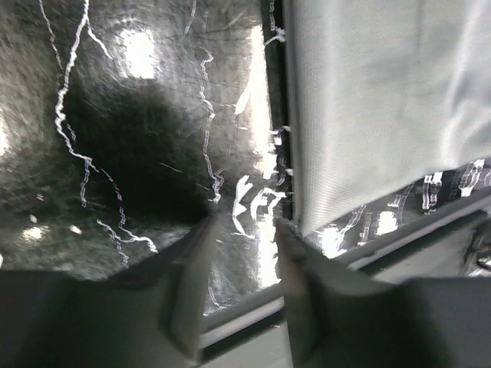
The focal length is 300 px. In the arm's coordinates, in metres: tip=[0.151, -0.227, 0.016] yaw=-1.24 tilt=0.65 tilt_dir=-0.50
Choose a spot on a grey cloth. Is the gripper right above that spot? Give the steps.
Grey cloth: at (389, 77)
Where the gripper would land: (233, 215)
Error right in the image ≈ 0.101 m
Error up in the image ≈ 0.066 m
Image right, in the arm's axes = (cos(yaw), sin(yaw)) = (cos(-1.24), sin(-1.24)) = (0.325, -0.946)
Image up, in the arm's axes = (-sin(yaw), cos(yaw)) = (0.946, 0.325)
Move = error right × image right + error up × image up = 0.101 × (0.325, -0.946) + 0.066 × (0.946, 0.325) = (0.095, -0.074) m
Target = tip + move = (0.151, -0.227) + (0.095, -0.074) = (0.246, -0.301) m
Length of the move = √(0.095² + (-0.074)²) = 0.120 m
Lined up (within 0.02 m)? 0.120 ≥ 0.02, so no
